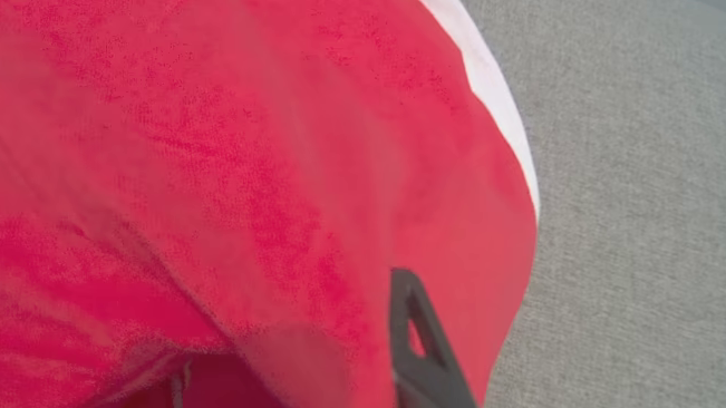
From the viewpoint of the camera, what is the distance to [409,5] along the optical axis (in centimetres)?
19.3

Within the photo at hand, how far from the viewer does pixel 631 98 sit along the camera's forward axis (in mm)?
230

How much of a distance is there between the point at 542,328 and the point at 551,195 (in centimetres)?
5.0

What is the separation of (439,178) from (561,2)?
13.6 centimetres

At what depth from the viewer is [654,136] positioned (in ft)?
0.733

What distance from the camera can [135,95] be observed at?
0.429 ft

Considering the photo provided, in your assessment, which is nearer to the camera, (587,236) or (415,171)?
(415,171)

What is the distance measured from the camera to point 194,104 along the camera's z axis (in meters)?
0.130

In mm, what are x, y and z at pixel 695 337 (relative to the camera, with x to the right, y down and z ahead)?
(118, 48, 189)

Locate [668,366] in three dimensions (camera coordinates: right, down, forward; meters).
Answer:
(0.105, 0.056, 0.183)

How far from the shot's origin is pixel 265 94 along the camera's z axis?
0.446ft

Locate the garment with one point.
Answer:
[17,99]

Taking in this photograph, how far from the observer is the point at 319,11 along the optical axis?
6.99 inches

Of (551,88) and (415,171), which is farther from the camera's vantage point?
(551,88)

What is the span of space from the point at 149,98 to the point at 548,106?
15.2cm

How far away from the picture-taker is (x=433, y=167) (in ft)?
0.545

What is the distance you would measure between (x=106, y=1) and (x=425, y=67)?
94 mm

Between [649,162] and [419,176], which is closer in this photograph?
[419,176]
